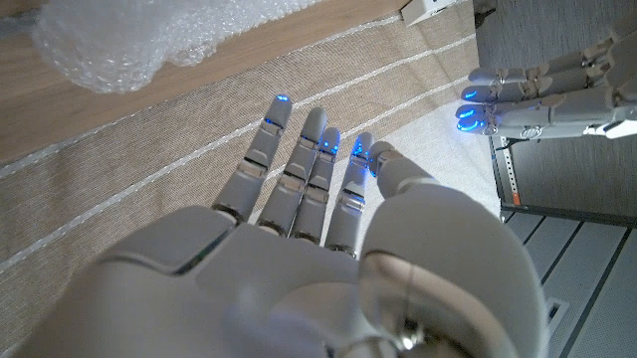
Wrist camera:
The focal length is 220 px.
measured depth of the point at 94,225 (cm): 38.0
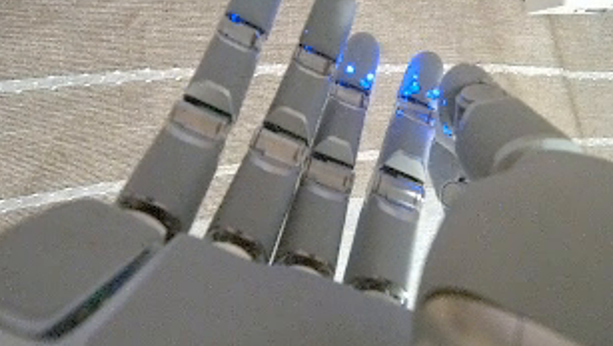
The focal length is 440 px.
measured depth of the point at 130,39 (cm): 48.0
